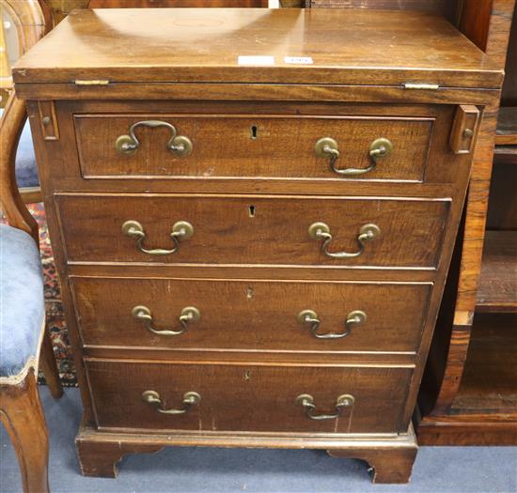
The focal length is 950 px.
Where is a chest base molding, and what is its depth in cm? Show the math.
Position in the image: (360, 447)
Edge pixels: (75, 444), (416, 450)
Apparent size = sqrt((416 - 75)**2 + (450 - 444)**2) = 341 px
Physical size ~ 57.2 cm
Depth = focal length * physical size / apparent size = 950 * 57.2 / 341 = 159.4 cm
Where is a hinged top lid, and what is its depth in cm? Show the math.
Position in the image: (258, 50)
Edge pixels: (36, 46), (494, 65)
Apparent size = sqrt((494 - 36)**2 + (65 - 46)**2) = 458 px
Physical size ~ 62.7 cm
Depth = focal length * physical size / apparent size = 950 * 62.7 / 458 = 130.1 cm
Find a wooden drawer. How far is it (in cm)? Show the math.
Position in the image: (254, 228)
Edge pixels: (62, 225), (440, 231)
Apparent size = sqrt((440 - 62)**2 + (231 - 225)**2) = 378 px
Physical size ~ 54.1 cm
Depth = focal length * physical size / apparent size = 950 * 54.1 / 378 = 136.0 cm
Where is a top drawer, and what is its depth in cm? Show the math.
Position in the image: (255, 147)
Edge pixels: (77, 145), (427, 147)
Apparent size = sqrt((427 - 77)**2 + (147 - 145)**2) = 350 px
Physical size ~ 47.5 cm
Depth = focal length * physical size / apparent size = 950 * 47.5 / 350 = 128.9 cm
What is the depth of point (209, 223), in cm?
135.8
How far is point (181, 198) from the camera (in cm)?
133.4
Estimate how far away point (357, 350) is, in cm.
148.7
